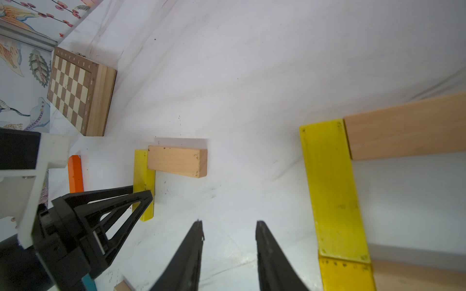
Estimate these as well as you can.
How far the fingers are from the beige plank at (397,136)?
Around 0.115 m, I'd say.

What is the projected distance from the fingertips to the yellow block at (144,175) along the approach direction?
0.110 m from the fingertips.

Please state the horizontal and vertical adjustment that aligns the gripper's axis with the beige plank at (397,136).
The in-plane displacement from the gripper axis to the beige plank at (397,136) amounts to 0.102 m to the right and 0.045 m up.

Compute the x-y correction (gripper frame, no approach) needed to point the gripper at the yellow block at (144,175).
Go 0.111 m to the left and 0.047 m down.

